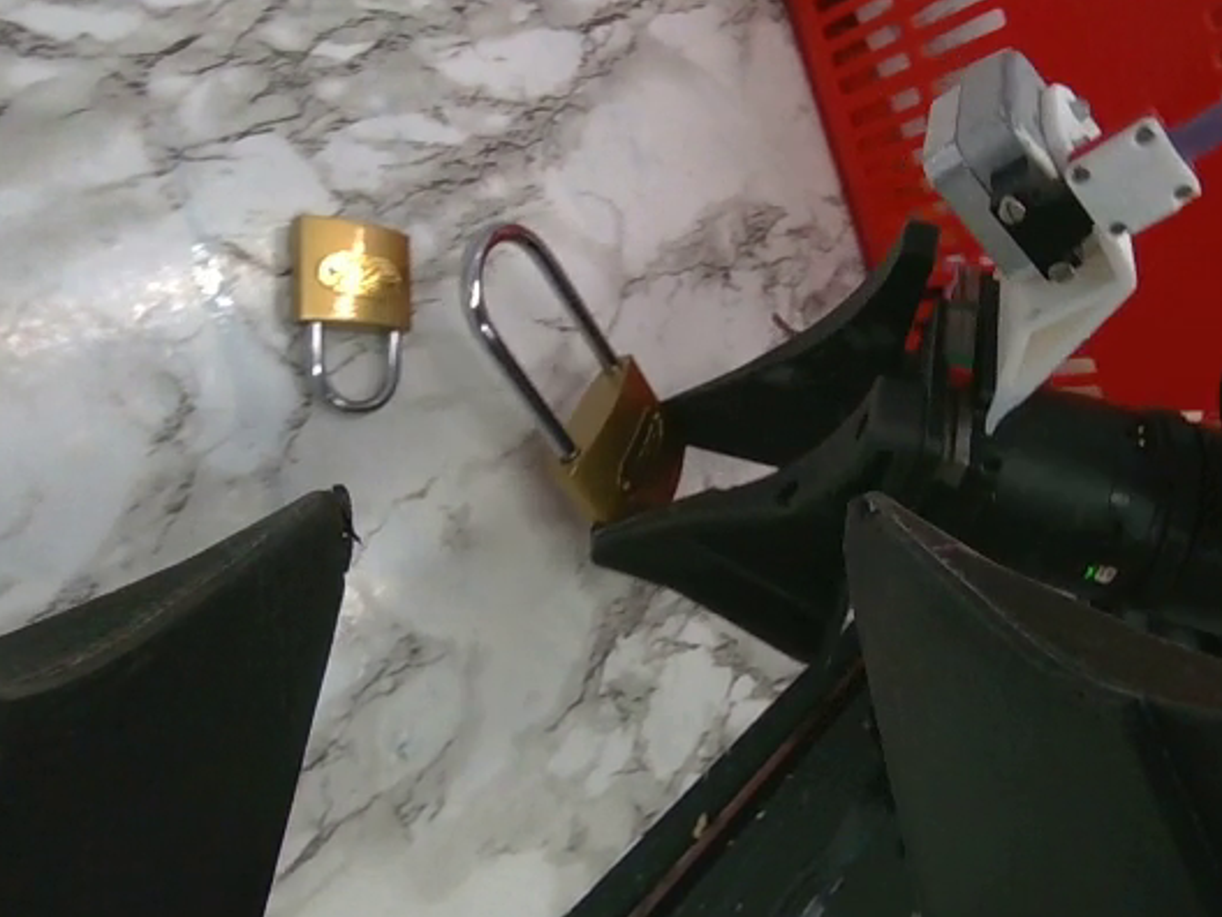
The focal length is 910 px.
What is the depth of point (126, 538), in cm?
22.7
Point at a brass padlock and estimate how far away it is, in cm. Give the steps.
Pixel: (352, 265)
Edges: (351, 221), (351, 411)
Size in pixels = 411 - 221 = 190 px
Physical size ~ 5.7 cm
Distance = focal length * physical size / size in pixels = 910 * 5.7 / 190 = 27.3 cm
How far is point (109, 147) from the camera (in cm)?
23.4
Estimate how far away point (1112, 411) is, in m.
0.242
